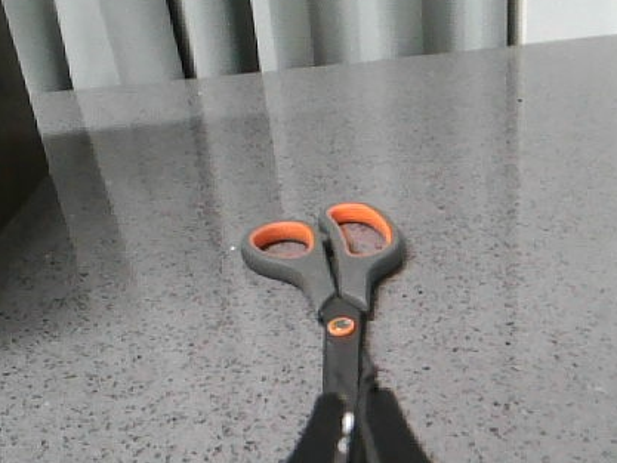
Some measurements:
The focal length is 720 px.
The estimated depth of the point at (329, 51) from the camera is 0.746 m.
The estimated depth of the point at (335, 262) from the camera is 0.341 m.
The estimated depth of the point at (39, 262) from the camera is 0.387 m.
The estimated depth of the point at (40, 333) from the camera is 0.322 m.
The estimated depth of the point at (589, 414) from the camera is 0.235 m.
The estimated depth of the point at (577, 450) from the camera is 0.222 m.
